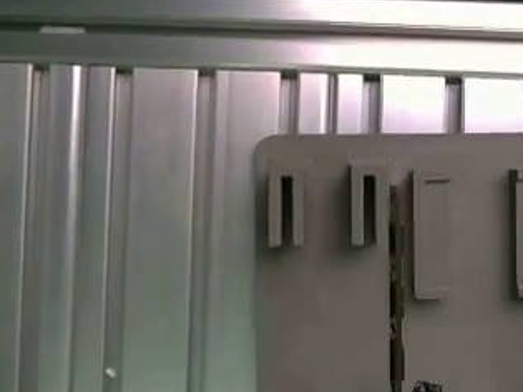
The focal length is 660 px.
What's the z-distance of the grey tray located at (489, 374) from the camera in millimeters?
301 millimetres, roughly.
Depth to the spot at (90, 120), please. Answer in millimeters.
The camera is 324 millimetres from the spot at (90, 120).
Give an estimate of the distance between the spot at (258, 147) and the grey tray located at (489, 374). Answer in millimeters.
151 millimetres or so.
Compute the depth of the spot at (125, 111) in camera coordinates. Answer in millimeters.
About 323 millimetres.
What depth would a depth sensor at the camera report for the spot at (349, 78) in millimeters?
I'd say 309 millimetres.
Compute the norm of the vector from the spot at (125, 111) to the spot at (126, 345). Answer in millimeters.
111 millimetres or so.
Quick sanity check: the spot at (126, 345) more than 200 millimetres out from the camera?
Yes
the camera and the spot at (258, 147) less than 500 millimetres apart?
Yes
